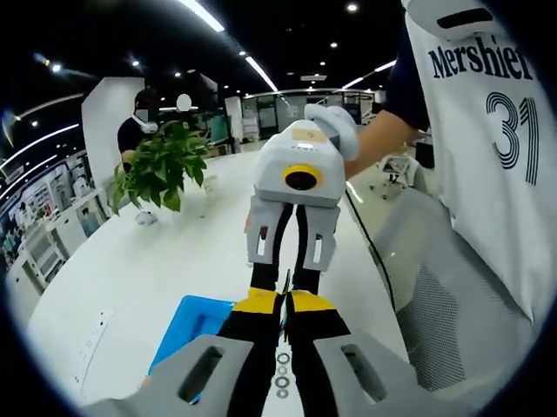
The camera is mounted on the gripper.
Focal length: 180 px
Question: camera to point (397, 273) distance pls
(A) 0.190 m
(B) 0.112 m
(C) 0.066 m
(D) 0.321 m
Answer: (D)

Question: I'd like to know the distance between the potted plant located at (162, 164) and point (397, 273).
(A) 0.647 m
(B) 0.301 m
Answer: (A)

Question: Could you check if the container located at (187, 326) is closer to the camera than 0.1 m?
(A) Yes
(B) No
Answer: (B)

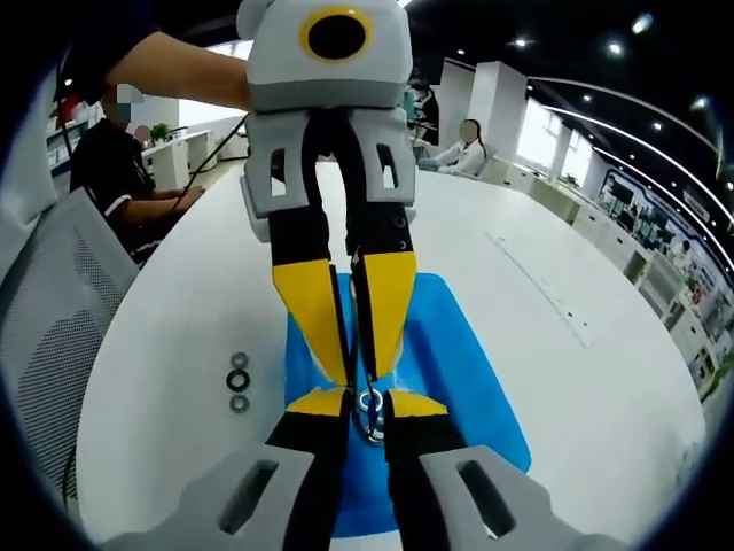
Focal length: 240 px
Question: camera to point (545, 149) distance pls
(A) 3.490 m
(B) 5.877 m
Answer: (A)

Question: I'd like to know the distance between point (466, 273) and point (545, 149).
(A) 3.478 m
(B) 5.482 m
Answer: (B)

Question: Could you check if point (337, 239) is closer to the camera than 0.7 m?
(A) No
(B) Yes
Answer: (B)

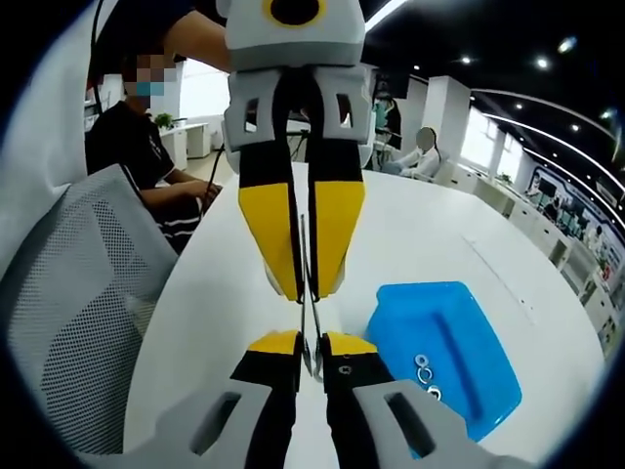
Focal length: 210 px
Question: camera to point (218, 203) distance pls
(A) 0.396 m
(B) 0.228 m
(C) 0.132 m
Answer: (A)

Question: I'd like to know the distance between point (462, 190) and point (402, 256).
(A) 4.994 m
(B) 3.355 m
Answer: (B)

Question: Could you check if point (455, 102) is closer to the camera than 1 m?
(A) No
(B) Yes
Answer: (A)

